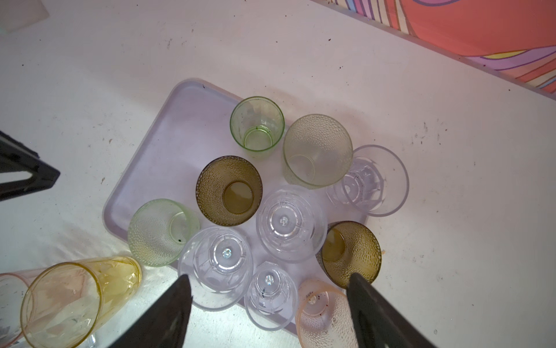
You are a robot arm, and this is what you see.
Distance (pixel (449, 261), the lavender tray located at (168, 144)) = 0.500 meters.
depth to pixel (464, 305) = 0.305 meters.
the lavender tray located at (168, 144) range from camera = 0.333 meters.
pixel (449, 261) z-depth = 0.317 meters.
